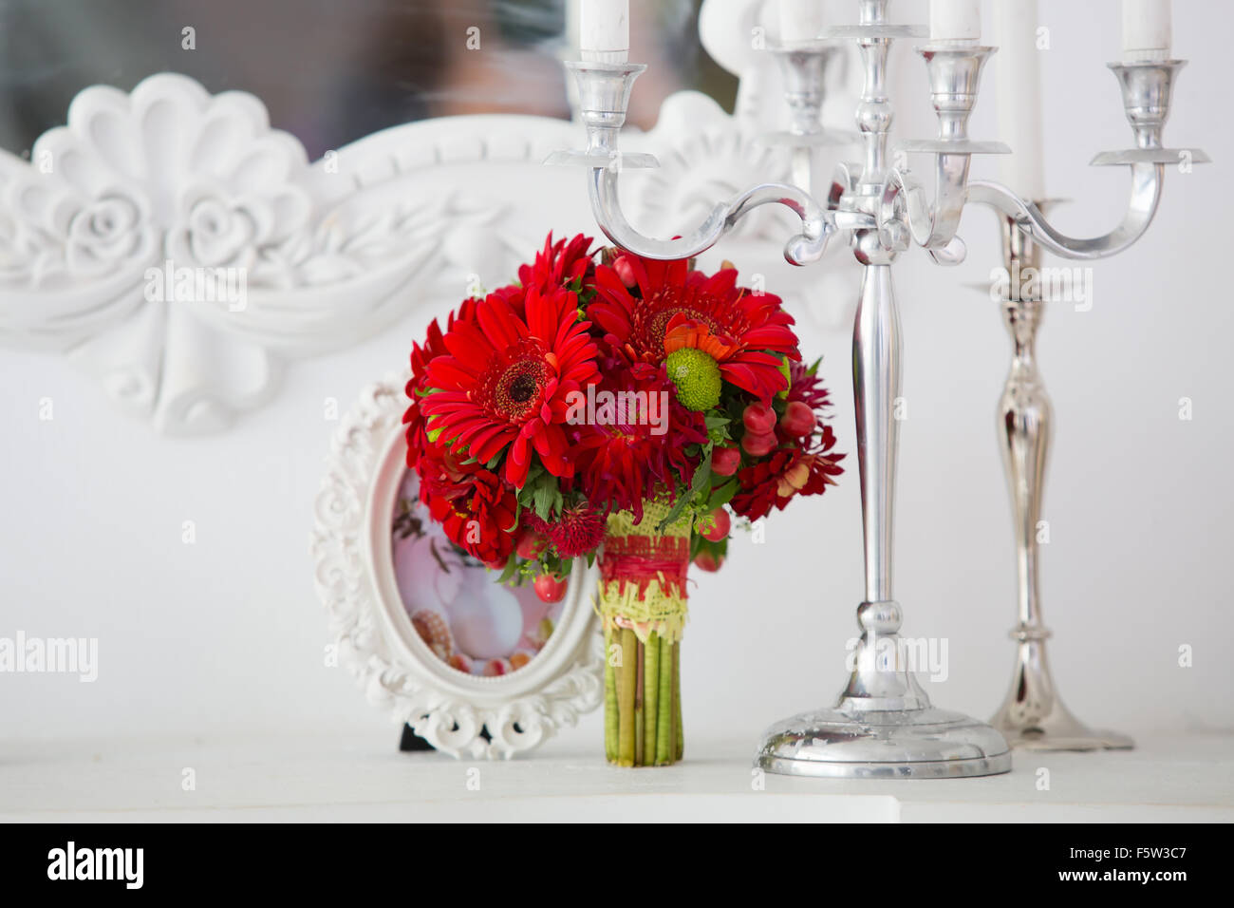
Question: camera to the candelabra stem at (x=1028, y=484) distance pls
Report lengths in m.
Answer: 1.168 meters

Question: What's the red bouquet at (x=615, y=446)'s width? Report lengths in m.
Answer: 0.202 meters

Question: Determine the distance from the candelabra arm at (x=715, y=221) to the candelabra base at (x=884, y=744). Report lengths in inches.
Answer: 10.3 inches

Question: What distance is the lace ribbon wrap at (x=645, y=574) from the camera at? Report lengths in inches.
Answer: 42.3 inches

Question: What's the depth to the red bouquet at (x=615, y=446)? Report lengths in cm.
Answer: 100.5 centimeters

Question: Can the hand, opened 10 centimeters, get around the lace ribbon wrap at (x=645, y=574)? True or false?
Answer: true

